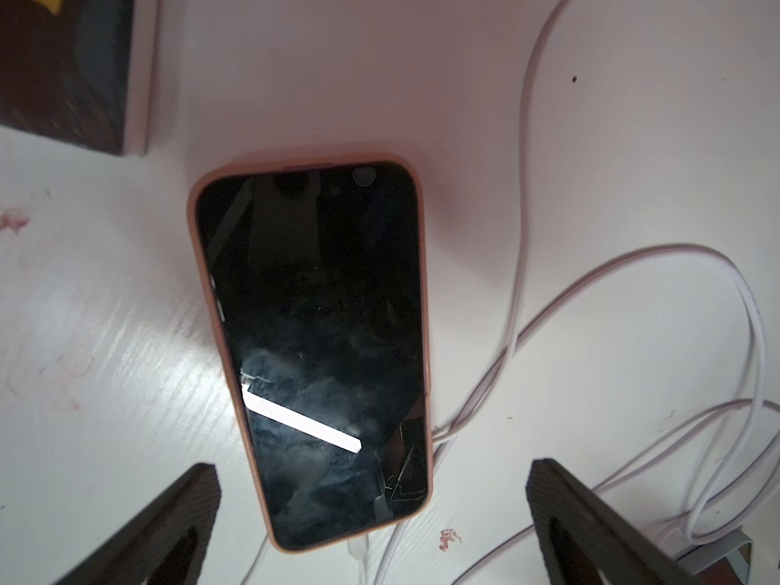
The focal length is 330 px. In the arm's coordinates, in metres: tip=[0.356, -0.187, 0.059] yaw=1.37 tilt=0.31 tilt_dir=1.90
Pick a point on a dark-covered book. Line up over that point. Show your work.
Dark-covered book: pixel (44, 68)
Spot straight below the gripper: (348, 392)
Gap right in the picture ≈ -0.073 m
Gap up in the picture ≈ 0.101 m
Picture right, in the arm's axes = (cos(yaw), sin(yaw)) = (cos(1.37), sin(1.37)) = (0.199, 0.980)
Picture up, in the arm's axes = (-sin(yaw), cos(yaw)) = (-0.980, 0.199)
Move = gap right × picture right + gap up × picture up = -0.073 × (0.199, 0.980) + 0.101 × (-0.980, 0.199) = (-0.114, -0.051) m
New position = tip + move = (0.356, -0.187) + (-0.114, -0.051) = (0.242, -0.238) m
Length of the move = √((-0.114)² + (-0.051)²) = 0.125 m
Lined up to begin with (within 0.02 m)? 0.125 ≥ 0.02, so no
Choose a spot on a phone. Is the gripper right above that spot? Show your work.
Phone: pixel (307, 236)
Spot straight below the gripper: (348, 392)
Gap right in the picture ≈ -0.012 m
Gap up in the picture ≈ 0.059 m
Picture right, in the arm's axes = (cos(yaw), sin(yaw)) = (cos(1.37), sin(1.37)) = (0.199, 0.980)
Picture up, in the arm's axes = (-sin(yaw), cos(yaw)) = (-0.980, 0.199)
Move = gap right × picture right + gap up × picture up = -0.012 × (0.199, 0.980) + 0.059 × (-0.980, 0.199) = (-0.060, 0.000) m
New position = tip + move = (0.356, -0.187) + (-0.060, 0.000) = (0.296, -0.187) m
Length of the move = √((-0.060)² + 0.000²) = 0.060 m
Lined up (within 0.02 m)? 0.060 ≥ 0.02, so no
